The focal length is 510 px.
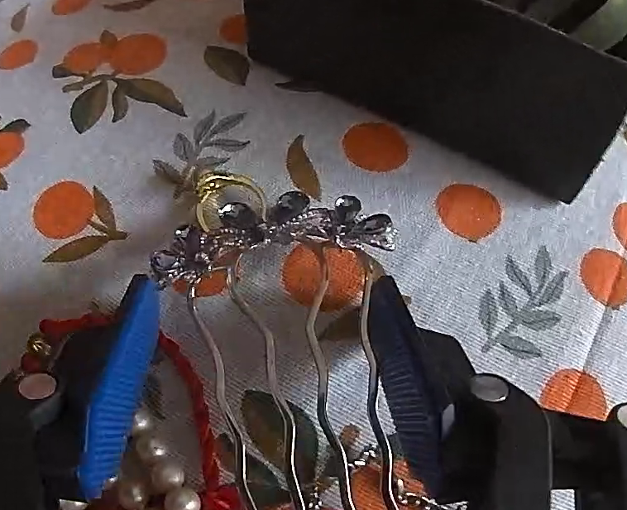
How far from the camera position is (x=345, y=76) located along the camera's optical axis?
6.26 inches

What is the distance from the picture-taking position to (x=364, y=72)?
0.153 metres

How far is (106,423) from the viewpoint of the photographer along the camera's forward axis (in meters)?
0.080

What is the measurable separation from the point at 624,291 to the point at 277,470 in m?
0.112

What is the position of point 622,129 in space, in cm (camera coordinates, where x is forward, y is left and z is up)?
(17.0, -12.3, 4.3)

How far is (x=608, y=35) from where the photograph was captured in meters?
0.121

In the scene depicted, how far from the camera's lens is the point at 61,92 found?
170 millimetres

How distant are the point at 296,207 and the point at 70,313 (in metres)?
0.071

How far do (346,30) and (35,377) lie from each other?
0.411ft

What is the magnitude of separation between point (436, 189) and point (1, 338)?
0.136 meters

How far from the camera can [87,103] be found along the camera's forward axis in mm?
167

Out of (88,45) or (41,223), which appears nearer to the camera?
(41,223)

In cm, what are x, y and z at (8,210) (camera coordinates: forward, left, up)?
(14.3, 9.8, 1.1)

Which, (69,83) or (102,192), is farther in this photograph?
(69,83)

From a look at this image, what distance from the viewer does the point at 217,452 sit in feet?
0.374

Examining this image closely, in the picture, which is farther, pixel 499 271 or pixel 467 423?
pixel 499 271

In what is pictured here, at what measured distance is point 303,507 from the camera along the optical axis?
109mm
